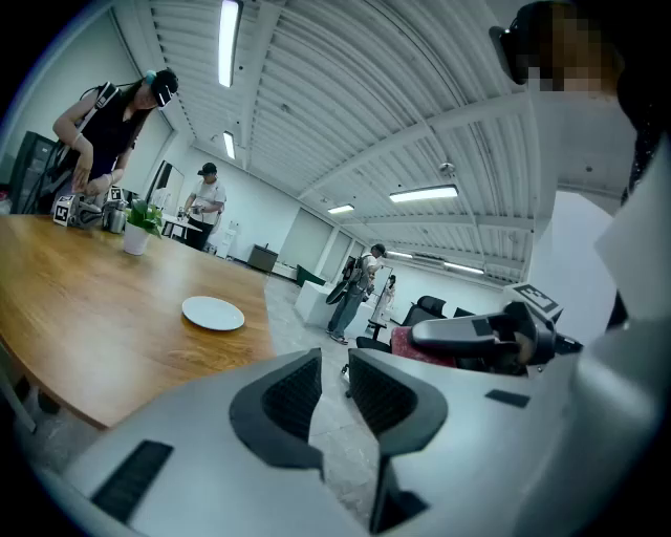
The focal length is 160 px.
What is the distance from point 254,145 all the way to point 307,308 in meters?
3.877

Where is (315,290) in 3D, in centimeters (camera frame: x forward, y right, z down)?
(277.6, -37.2, 39.1)

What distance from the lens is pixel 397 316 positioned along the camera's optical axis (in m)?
5.274

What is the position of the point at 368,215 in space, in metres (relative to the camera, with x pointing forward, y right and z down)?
(4.668, 1.006, -1.629)

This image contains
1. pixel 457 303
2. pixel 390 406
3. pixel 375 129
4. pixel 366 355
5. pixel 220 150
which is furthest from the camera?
pixel 457 303

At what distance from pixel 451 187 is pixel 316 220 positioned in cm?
418.0

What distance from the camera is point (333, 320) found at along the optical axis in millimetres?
2762

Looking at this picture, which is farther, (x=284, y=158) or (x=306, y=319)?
(x=284, y=158)

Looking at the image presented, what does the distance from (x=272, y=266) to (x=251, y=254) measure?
747mm

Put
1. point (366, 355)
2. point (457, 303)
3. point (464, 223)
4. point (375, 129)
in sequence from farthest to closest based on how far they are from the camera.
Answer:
point (457, 303), point (464, 223), point (375, 129), point (366, 355)

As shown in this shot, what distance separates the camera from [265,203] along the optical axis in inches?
175.18

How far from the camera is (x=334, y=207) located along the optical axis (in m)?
4.419

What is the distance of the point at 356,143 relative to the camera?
213.7cm

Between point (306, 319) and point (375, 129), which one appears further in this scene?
point (306, 319)

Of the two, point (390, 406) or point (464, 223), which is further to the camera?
point (464, 223)

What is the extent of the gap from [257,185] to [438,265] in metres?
6.464

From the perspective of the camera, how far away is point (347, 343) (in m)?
2.596

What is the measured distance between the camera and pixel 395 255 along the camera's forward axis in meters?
5.463

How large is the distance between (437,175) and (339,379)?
3.202 metres

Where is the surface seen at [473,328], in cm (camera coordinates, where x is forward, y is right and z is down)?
(11.5, 12.9, 5.7)

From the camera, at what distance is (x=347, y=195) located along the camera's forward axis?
392.8 cm

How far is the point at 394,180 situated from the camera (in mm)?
2681

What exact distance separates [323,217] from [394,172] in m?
3.116
